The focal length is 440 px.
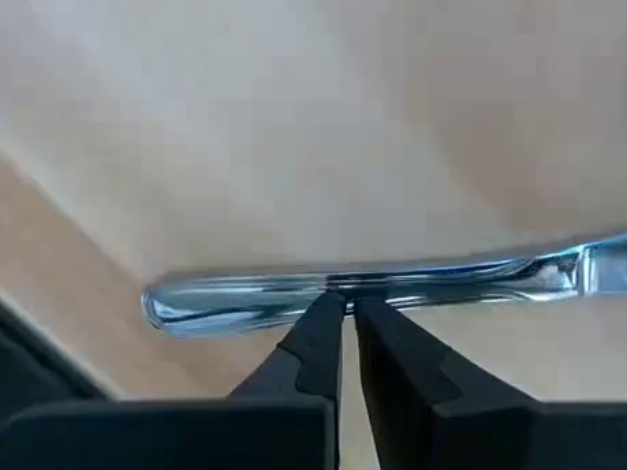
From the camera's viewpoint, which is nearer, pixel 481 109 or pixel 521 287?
pixel 481 109

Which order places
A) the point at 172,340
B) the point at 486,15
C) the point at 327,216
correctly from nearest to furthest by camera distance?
the point at 486,15
the point at 327,216
the point at 172,340

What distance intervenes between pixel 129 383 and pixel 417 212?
0.11 m

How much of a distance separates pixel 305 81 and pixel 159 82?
0.03m

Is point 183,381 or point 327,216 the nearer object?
point 327,216

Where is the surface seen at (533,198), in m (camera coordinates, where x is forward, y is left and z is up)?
(0.086, -0.044, 0.007)

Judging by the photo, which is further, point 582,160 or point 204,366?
point 204,366

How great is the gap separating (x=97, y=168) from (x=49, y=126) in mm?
16

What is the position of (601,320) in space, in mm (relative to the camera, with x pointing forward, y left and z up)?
(103, -68, -20)

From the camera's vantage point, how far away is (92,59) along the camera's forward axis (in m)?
0.10

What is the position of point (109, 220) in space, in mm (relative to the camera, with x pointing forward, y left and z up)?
(112, 52, 4)

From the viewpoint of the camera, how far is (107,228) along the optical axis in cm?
11.3

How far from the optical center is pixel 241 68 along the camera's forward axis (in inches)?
3.52

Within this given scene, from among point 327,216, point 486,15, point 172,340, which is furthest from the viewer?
point 172,340

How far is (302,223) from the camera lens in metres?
0.10

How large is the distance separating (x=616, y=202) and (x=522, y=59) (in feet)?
0.11

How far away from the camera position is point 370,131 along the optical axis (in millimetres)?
88

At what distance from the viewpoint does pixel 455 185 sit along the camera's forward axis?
8.8 cm

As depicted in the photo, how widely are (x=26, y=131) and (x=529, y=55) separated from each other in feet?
0.38

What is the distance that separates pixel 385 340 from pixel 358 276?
0.03 meters

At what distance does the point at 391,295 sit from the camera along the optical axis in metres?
0.11

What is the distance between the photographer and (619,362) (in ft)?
0.35

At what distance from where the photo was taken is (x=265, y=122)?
9.3 centimetres
